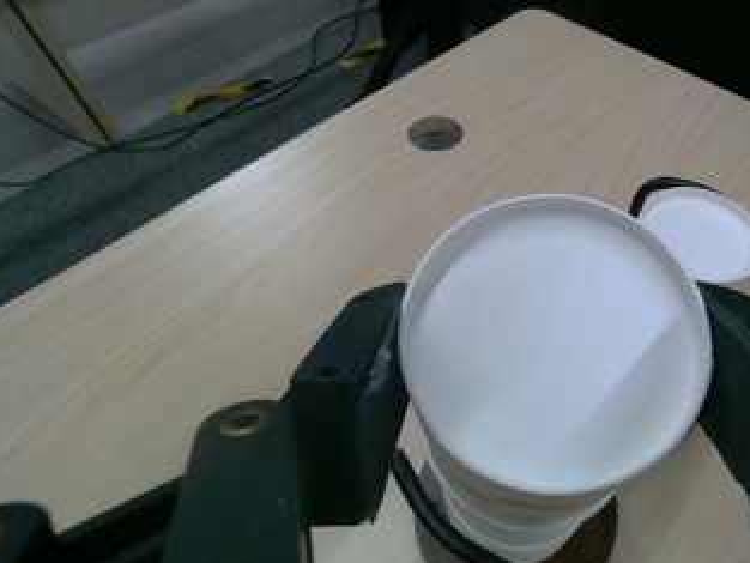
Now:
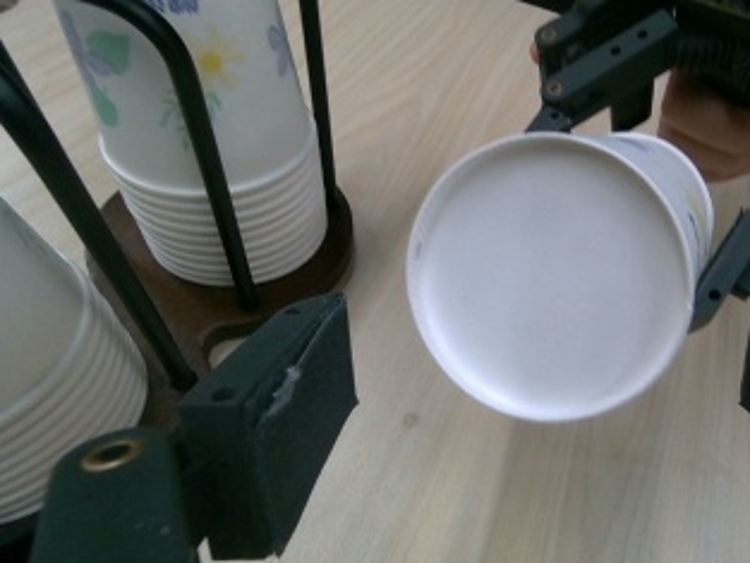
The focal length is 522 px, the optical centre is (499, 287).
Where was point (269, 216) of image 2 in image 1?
hidden
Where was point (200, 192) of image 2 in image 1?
hidden
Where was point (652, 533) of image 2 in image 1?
out of view
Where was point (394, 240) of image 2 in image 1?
hidden
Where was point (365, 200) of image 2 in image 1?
hidden
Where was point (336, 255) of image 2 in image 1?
hidden
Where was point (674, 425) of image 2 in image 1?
out of view
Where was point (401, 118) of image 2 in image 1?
hidden
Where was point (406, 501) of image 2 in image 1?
out of view
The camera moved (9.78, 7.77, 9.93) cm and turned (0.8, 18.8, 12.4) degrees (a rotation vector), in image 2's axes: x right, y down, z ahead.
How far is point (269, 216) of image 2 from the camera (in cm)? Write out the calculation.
Same point in image 1: hidden, so can't triangulate
Estimated depth: about 19.3 cm
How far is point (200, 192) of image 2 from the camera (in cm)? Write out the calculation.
Same point in image 1: hidden, so can't triangulate
Estimated depth: about 17.3 cm
